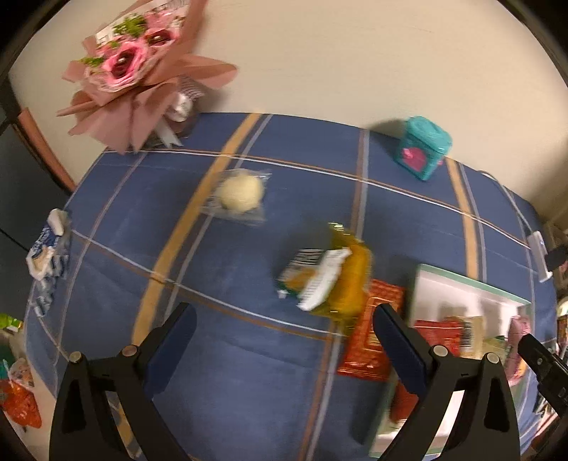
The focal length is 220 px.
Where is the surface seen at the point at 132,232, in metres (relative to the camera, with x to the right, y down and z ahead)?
(-0.237, -0.018, 0.285)

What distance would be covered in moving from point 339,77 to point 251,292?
387 millimetres

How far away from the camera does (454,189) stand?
0.308m

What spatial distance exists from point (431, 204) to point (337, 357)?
0.275 metres

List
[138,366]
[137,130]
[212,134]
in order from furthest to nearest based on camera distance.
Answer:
[212,134] → [137,130] → [138,366]

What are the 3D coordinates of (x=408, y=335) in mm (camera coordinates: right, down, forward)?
(53, 39, 75)

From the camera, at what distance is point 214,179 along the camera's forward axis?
322 mm

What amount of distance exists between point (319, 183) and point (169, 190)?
0.240 m

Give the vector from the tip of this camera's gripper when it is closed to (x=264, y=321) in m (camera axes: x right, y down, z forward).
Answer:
(-0.020, 0.051, 0.099)

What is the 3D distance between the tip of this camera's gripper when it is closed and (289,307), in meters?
0.111

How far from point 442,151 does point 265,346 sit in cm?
36.9

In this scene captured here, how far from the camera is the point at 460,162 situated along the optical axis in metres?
0.346

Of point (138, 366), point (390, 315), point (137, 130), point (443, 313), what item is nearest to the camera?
point (138, 366)

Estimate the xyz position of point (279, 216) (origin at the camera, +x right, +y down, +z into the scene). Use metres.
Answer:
(-0.004, -0.036, 0.287)

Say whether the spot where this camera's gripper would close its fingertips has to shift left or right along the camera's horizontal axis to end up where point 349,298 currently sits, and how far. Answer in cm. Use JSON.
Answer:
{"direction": "right", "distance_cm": 6.3}

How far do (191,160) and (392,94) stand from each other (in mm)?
389

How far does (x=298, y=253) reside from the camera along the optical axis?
0.263 meters

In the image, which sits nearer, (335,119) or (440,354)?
(440,354)

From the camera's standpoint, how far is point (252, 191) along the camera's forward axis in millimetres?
265

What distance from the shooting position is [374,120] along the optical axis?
35.6 centimetres

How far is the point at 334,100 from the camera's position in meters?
0.347

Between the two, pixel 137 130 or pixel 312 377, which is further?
pixel 137 130

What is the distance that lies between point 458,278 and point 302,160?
0.959ft

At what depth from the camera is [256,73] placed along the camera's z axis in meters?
0.328

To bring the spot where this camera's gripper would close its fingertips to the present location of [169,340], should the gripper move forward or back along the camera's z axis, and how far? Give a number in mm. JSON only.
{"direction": "back", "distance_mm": 56}

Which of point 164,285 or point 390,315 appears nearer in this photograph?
point 390,315

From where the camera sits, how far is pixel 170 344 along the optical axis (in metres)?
0.075
